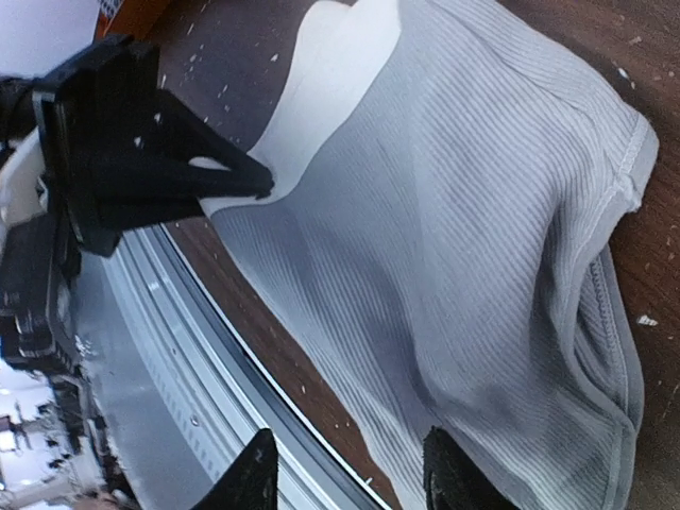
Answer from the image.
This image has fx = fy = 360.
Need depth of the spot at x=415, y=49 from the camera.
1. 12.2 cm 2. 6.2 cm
1. 12.2 cm
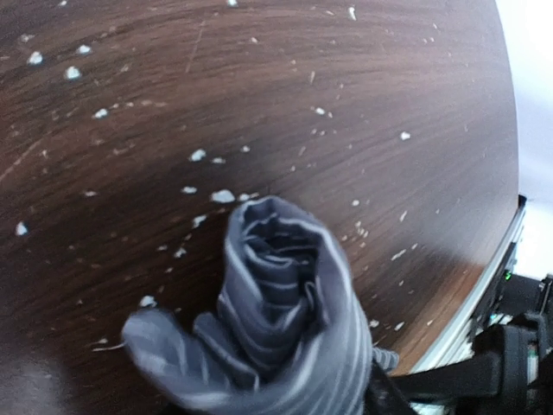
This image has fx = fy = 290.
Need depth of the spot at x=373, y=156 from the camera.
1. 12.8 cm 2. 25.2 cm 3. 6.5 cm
1. 12.8 cm
